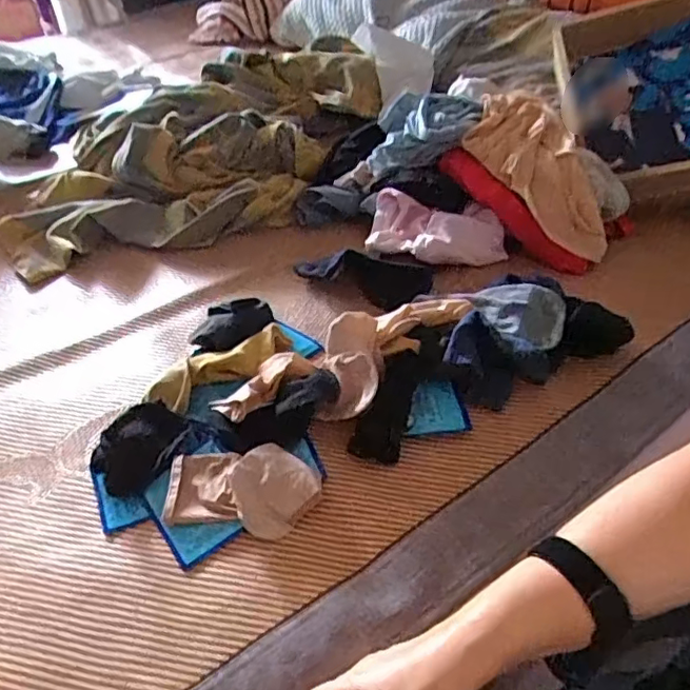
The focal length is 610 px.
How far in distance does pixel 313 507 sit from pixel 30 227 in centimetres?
66.9

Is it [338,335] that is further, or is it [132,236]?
[132,236]

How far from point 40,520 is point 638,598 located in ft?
1.61

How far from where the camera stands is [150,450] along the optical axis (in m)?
0.59

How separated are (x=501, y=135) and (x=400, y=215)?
17.0cm

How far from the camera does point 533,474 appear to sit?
1.864 feet

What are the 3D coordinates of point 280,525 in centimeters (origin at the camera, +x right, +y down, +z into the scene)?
(-5.6, 15.7, 53.5)

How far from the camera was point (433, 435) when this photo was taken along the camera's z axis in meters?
0.60

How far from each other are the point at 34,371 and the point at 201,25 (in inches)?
48.92

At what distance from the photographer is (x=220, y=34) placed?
159.9 cm

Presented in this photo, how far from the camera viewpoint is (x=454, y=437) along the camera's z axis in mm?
595

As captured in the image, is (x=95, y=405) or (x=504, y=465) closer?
(x=504, y=465)

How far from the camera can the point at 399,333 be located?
648mm

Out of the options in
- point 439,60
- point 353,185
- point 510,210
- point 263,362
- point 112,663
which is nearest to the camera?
point 112,663

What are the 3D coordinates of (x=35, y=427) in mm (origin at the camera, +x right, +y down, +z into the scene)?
(-330, 87, 650)

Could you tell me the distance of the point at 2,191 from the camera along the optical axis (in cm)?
106.5

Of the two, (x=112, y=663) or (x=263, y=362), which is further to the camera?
(x=263, y=362)

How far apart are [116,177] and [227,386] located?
501mm

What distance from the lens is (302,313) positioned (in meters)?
0.76

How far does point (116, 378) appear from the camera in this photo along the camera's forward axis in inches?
27.33

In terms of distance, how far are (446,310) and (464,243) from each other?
162mm

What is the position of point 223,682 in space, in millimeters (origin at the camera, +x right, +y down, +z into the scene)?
(-89, 249, 456)

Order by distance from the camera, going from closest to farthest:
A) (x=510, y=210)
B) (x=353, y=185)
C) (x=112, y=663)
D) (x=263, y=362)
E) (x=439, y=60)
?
(x=112, y=663), (x=263, y=362), (x=510, y=210), (x=353, y=185), (x=439, y=60)
